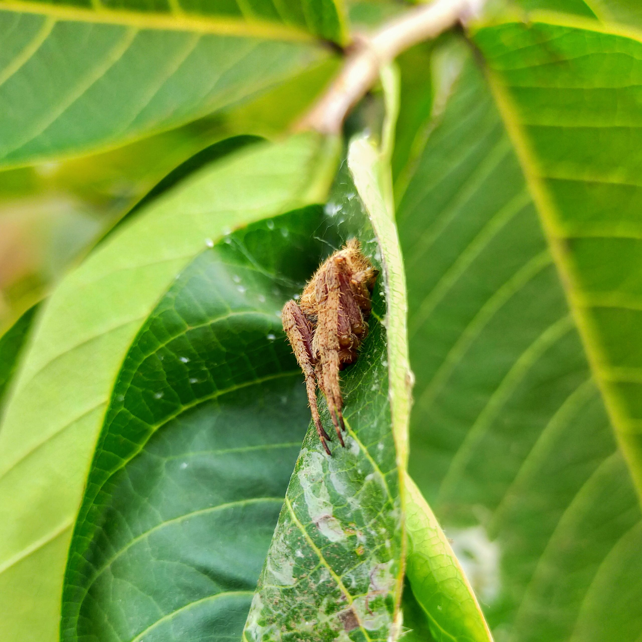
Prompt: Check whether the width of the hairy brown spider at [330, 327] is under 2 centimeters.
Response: yes

